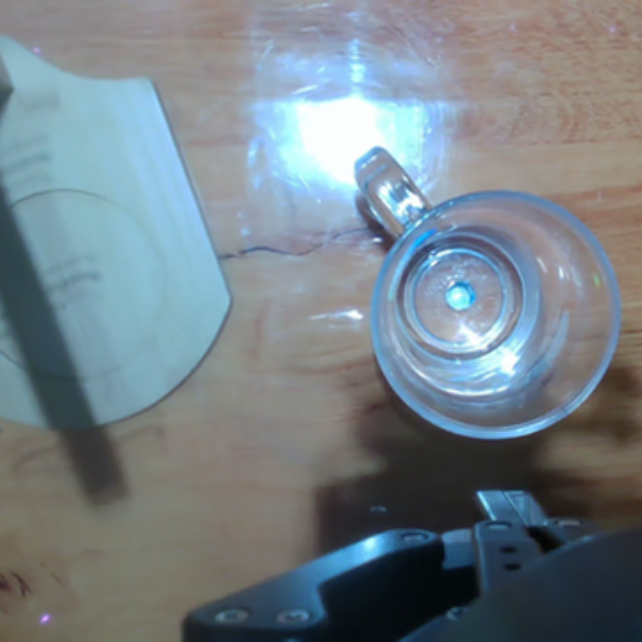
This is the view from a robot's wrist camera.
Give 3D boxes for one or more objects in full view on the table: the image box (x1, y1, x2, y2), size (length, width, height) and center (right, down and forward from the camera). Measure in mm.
clear glass mug: [355, 148, 621, 440]; [111, 90, 128]; [66, -18, 356] mm

